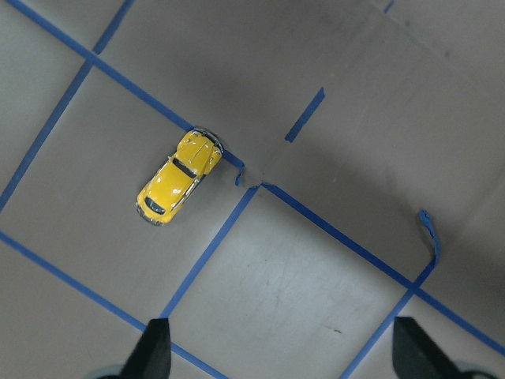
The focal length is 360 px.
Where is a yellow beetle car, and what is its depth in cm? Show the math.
Pixel: (162, 197)
Endpoints: (145, 218), (213, 134)
Size in pixels = √((213 − 145)² + (218 − 134)²) = 108 px
Actual size ≈ 12.7 cm
Distance from the camera = focal length × actual size ÷ size in pixels = 360 × 12.7 ÷ 108 = 42.3 cm
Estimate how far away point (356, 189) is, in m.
0.45
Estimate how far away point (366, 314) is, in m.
0.47
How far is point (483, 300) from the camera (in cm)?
46.9
